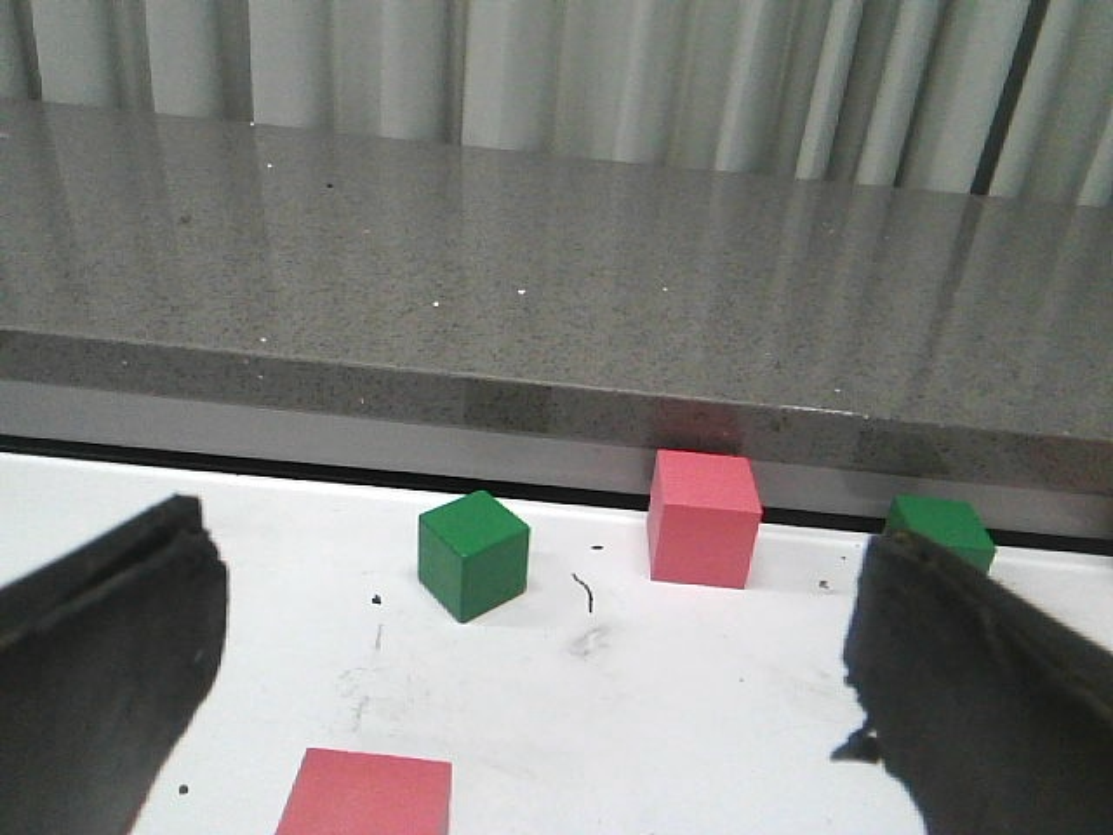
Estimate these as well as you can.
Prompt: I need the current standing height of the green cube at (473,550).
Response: The green cube at (473,550) stands 4.9 centimetres high.

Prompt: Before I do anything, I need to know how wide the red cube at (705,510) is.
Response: The red cube at (705,510) is approximately 6.5 centimetres in width.

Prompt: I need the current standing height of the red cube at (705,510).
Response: In this pose, the height of the red cube at (705,510) is 6.0 centimetres.

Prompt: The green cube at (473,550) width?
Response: The physical width of the green cube at (473,550) comes out to 7.4 centimetres.

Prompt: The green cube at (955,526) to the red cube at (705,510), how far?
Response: distance from the green cube at (955,526) to the red cube at (705,510) is roughly 16.0 centimetres

